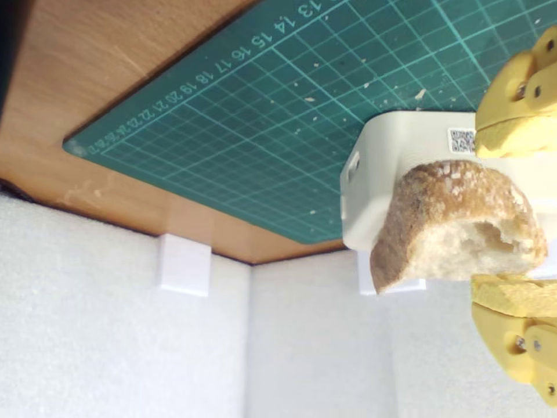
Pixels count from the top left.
- Of the surface at (104, 83) and the surface at (82, 159), which one is farther from the camera? Reply in plain English.
- Farther: the surface at (82, 159)
- How far is the block at pixel (383, 168) to the surface at (82, 159)? Reply in plain English.
- Around 0.223 m.
- distance from camera to the block at pixel (383, 168)? Reply in plain English.
- Roughly 0.255 m from the viewpoint.
- i need the depth for the surface at (123, 334)
Reply in plain English.
- It's about 0.433 m away.
- The surface at (177, 356) is how far from the camera? Reply in plain English.
- That's 0.478 m.
- Next, the distance between the surface at (104, 83) and the surface at (123, 334). Reply in plain English.
- roughly 0.284 m
